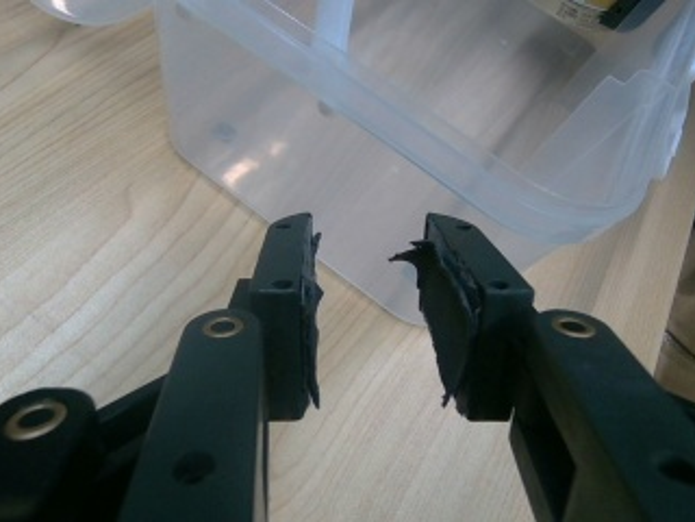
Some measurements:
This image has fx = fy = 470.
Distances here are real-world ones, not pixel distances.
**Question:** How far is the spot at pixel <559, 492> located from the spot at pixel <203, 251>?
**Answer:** Best guess: 17.4 cm.

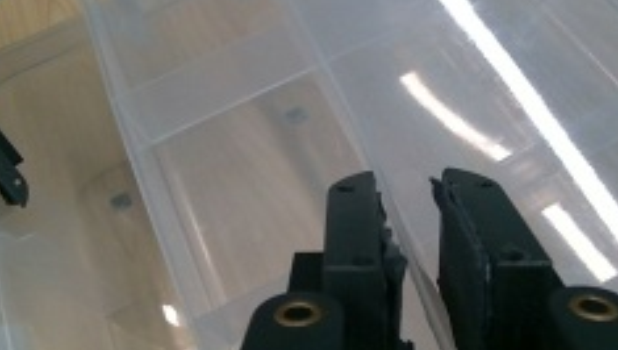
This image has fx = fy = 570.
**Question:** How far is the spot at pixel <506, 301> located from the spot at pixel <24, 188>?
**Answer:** Best guess: 25.8 cm.

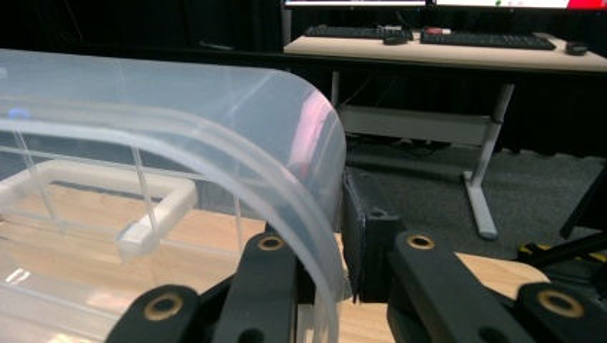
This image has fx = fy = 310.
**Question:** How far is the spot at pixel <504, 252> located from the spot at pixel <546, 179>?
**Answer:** Best guess: 72.8 cm.

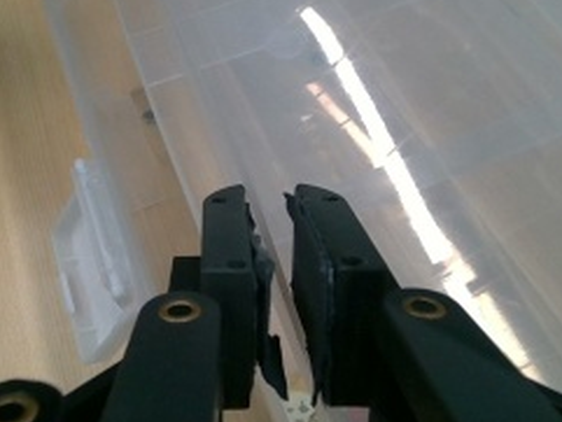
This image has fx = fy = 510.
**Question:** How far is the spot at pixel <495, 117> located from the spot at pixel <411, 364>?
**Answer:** Best guess: 21.4 cm.

